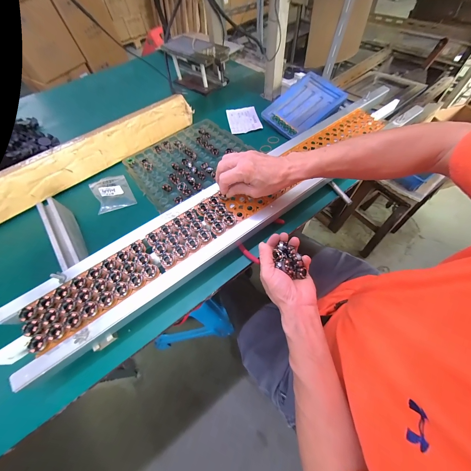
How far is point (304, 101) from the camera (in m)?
0.595
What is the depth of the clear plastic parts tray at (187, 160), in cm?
57.4
